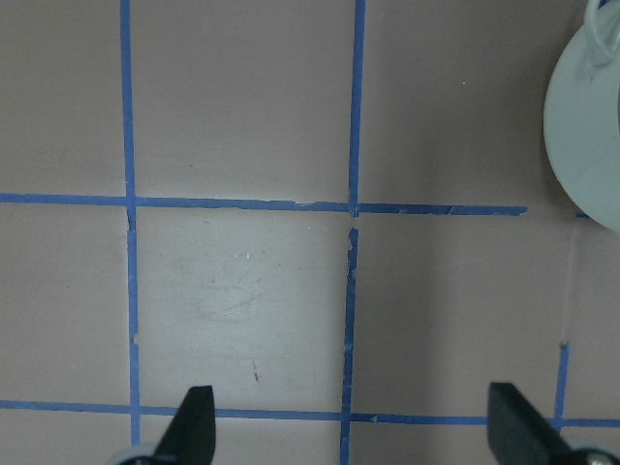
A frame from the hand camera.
- depth reading for the spot at pixel 534,170: 47.3 cm
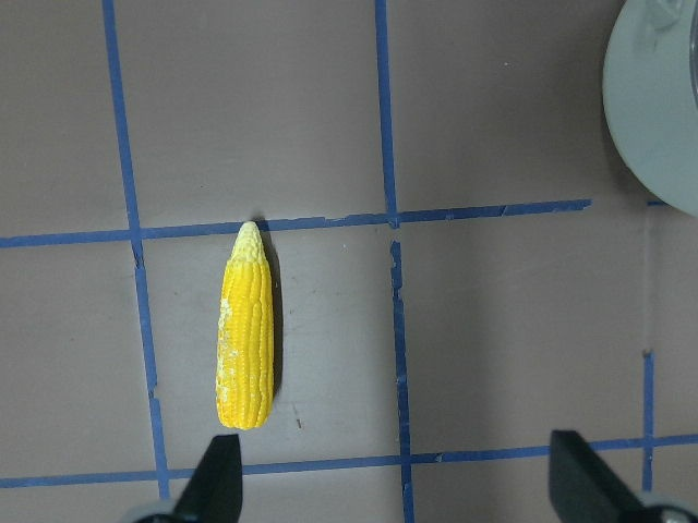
- depth reading for the spot at pixel 497,40: 44.9 cm
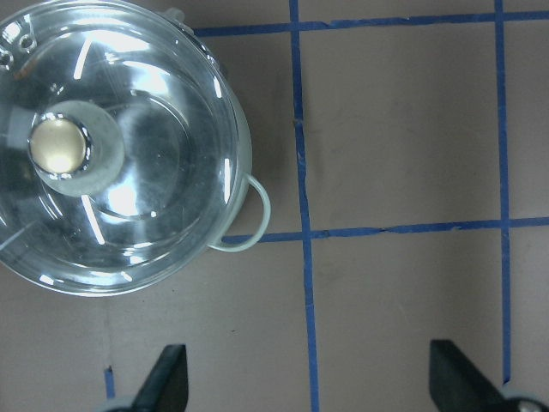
- depth reading for the spot at pixel 146,347: 47.7 cm
